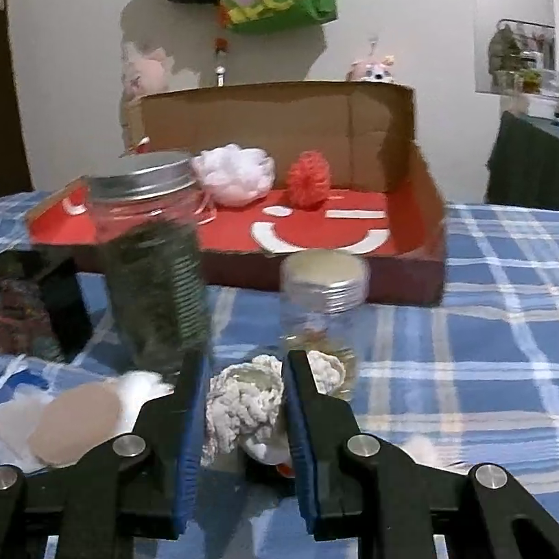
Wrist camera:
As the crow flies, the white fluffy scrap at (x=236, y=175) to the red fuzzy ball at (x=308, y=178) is 0.08 m.
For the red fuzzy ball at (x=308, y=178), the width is 0.05 m.
